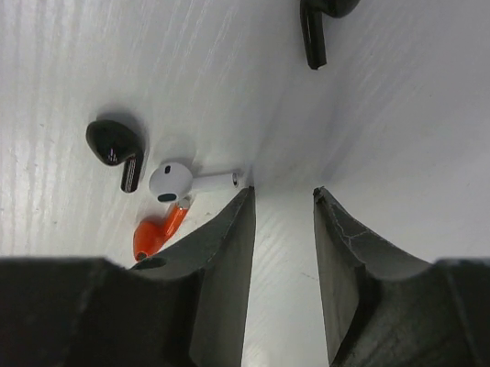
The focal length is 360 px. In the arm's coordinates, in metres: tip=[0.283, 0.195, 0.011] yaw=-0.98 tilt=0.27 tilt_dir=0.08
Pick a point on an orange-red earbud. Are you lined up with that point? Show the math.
Orange-red earbud: at (151, 236)
Spot straight below the gripper: (283, 190)
Offset right in the picture: about -0.057 m
Offset up in the picture: about -0.013 m
Picture right, in the arm's axes = (cos(yaw), sin(yaw)) = (cos(-0.98), sin(-0.98)) = (0.557, -0.830)
Picture up, in the arm's axes = (-sin(yaw), cos(yaw)) = (0.830, 0.557)
Move = offset right * picture right + offset up * picture up = -0.057 * (0.557, -0.830) + (-0.013) * (0.830, 0.557) = (-0.043, 0.040) m
Target = tip + move = (0.283, 0.195) + (-0.043, 0.040) = (0.240, 0.235) m
Distance to move = sqrt((-0.043)^2 + 0.040^2) = 0.059 m
Lined up (within 0.02 m)? 0.059 >= 0.02, so no
